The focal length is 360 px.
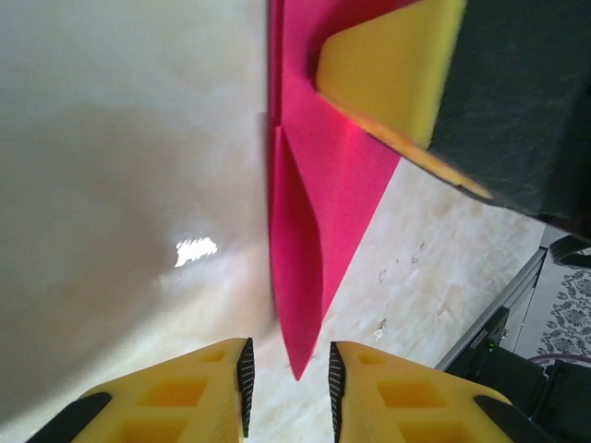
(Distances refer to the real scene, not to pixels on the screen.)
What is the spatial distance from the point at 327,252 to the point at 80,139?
0.315 ft

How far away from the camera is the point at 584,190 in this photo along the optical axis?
0.09 metres

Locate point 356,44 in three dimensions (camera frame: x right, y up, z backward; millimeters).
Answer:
(18, 48, -96)

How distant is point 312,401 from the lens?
18.1 cm

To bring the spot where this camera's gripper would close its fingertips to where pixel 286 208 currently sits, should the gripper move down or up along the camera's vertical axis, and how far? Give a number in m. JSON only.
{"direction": "up", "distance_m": 0.040}

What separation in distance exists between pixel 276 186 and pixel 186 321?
0.05 meters

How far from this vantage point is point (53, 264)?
7.8cm

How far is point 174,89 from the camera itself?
0.281 feet

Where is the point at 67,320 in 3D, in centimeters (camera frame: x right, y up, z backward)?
(-5.2, -2.2, -8.4)

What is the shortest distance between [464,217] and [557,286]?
1.616 feet

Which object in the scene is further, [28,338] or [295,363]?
[295,363]

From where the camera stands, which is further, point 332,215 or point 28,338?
point 332,215

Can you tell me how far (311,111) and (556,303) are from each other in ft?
2.29

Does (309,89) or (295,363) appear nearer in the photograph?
(309,89)

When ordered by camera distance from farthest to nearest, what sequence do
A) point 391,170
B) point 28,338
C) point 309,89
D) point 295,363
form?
point 391,170
point 295,363
point 309,89
point 28,338

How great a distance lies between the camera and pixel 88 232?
0.08 meters

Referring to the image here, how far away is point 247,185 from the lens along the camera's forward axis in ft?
0.36

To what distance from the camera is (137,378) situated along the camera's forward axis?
69 mm

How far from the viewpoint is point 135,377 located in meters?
0.07

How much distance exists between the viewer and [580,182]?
0.306 ft

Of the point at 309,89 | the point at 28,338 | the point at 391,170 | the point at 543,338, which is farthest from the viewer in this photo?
the point at 543,338

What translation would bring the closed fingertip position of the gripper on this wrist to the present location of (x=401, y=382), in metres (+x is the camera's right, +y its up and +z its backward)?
(0.021, 0.003, 0.023)

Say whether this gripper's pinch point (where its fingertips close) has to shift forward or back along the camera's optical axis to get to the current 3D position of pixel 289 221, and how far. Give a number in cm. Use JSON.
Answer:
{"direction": "forward", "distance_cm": 2.8}

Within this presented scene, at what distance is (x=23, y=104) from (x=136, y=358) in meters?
0.07

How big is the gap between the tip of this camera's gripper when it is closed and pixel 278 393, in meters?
0.07

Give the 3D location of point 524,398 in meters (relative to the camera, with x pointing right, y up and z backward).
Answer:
(0.234, -0.173, -0.358)

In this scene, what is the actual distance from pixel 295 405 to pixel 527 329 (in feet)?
2.17
